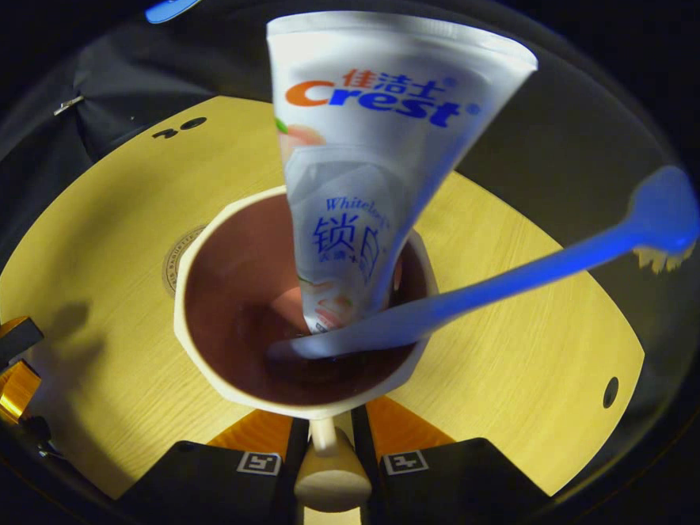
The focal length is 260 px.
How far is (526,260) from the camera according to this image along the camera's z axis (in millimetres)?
231

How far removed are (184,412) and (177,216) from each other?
0.730 feet

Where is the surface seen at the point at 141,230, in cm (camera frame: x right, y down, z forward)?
(-23.5, -4.6, 21.7)

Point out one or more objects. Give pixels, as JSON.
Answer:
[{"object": "beige cup", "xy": [231, 363]}]

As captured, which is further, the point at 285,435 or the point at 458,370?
the point at 458,370

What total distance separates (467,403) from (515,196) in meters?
0.255

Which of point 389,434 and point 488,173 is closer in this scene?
point 389,434

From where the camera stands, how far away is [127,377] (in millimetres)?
133

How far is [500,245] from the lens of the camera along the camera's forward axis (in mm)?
238

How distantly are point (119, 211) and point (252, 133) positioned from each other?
0.779 ft

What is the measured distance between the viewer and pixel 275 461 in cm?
5.6

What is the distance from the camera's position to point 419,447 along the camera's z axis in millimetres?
69

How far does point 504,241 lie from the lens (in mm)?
241

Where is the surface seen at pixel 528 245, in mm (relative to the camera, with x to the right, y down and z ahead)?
(209, -26, 243)

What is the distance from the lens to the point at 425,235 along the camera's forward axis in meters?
0.234

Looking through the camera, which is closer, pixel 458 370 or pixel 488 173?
pixel 458 370

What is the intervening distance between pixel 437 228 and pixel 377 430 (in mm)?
208

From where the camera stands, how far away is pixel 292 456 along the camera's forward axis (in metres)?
0.065
